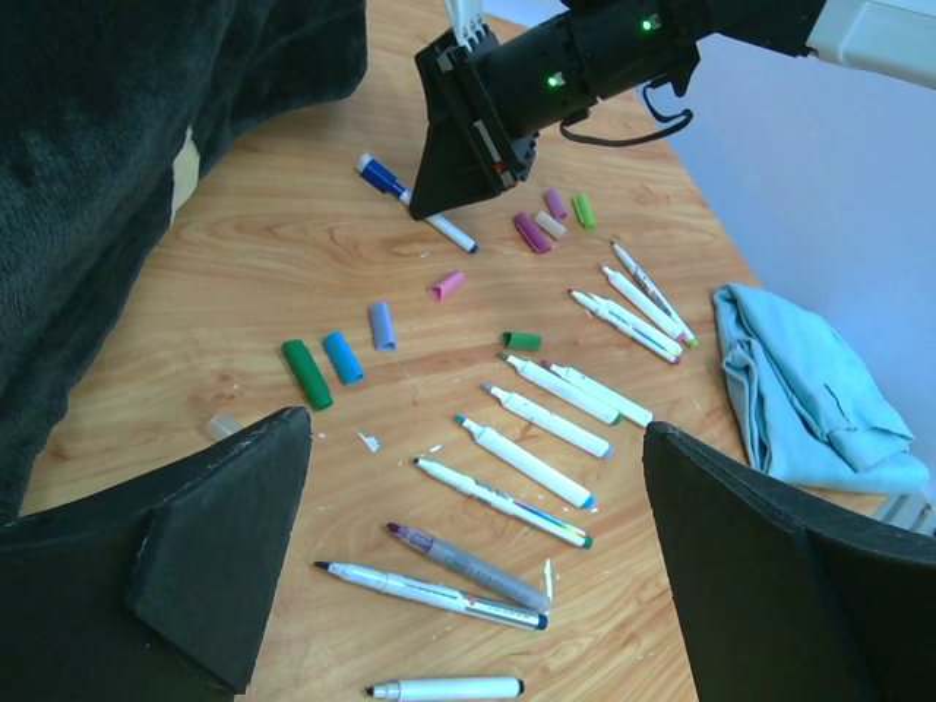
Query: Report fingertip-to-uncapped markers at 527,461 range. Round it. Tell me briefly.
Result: 9 in from the fingertips.
